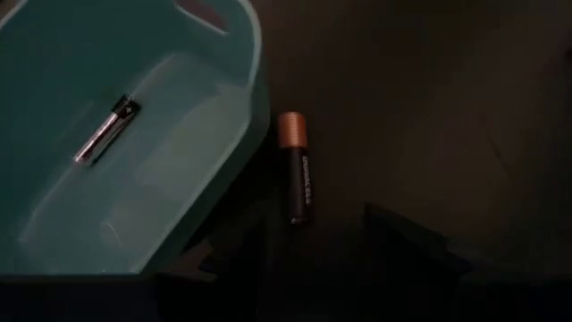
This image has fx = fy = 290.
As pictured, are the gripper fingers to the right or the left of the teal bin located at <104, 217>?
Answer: Right.
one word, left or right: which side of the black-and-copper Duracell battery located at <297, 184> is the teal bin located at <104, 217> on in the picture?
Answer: Left.
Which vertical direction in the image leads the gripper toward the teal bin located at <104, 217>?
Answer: Down.
